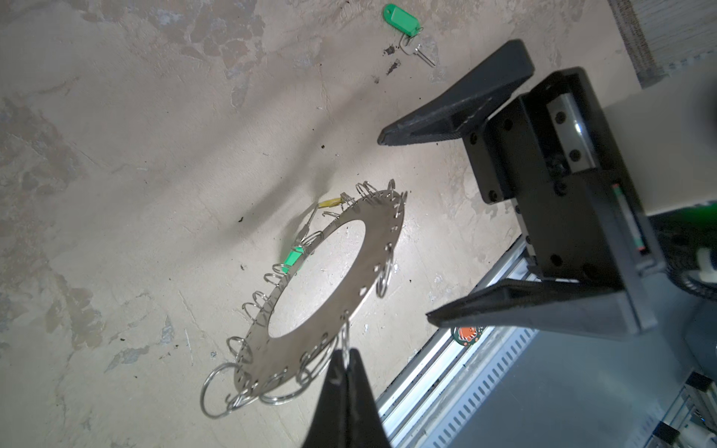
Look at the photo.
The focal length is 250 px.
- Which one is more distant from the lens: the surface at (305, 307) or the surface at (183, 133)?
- It's the surface at (305, 307).
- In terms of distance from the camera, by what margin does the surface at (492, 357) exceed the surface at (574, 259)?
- Roughly 10.0 inches.
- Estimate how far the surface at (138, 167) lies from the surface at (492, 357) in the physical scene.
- 20.1 inches or so.
